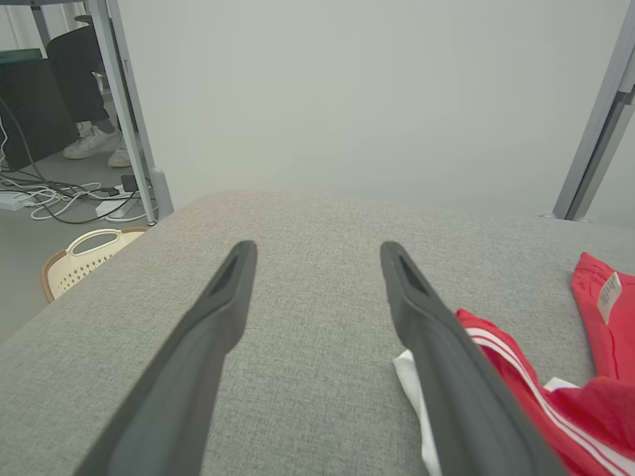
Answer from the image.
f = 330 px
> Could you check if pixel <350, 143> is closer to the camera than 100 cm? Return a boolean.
True
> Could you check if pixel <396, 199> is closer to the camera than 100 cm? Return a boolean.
True
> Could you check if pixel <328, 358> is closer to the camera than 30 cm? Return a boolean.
True
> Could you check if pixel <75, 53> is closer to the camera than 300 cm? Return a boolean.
True
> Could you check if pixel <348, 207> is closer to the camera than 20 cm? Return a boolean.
False
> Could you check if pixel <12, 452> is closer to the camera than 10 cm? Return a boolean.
False
